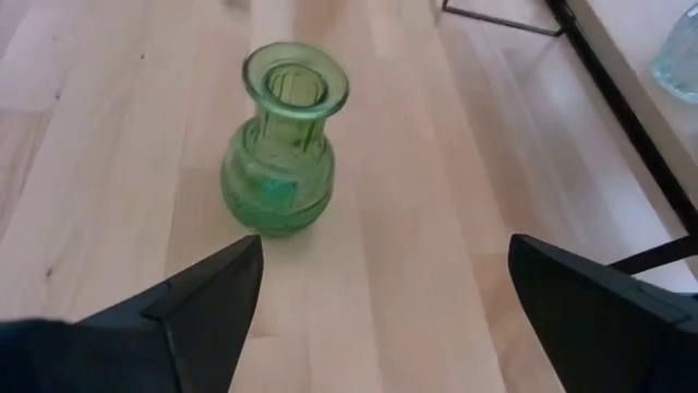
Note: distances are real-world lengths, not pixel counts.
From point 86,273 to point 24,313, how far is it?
0.113 feet

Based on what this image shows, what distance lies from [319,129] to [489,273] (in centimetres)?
20.5

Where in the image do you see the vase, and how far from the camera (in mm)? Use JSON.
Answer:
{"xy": [281, 153], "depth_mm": 192}

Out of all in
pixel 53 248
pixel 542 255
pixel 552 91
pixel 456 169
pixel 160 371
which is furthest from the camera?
pixel 552 91

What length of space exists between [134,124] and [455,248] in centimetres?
28.3

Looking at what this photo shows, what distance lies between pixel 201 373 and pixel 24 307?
0.679 ft

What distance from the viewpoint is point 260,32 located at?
1.227 ft

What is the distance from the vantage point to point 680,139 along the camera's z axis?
210mm

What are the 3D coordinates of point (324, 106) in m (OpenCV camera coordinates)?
(-0.011, -0.042, 0.167)

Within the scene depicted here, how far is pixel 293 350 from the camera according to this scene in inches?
9.08

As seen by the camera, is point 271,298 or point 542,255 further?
point 271,298

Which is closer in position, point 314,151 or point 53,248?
point 314,151

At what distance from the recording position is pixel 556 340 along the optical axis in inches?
3.35

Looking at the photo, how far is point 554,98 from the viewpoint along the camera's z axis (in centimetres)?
45.7

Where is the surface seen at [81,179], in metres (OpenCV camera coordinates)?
(-0.190, -0.011, 0.249)

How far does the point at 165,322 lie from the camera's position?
6.1cm

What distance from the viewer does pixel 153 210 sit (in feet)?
0.83

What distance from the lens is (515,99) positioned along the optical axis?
433 millimetres
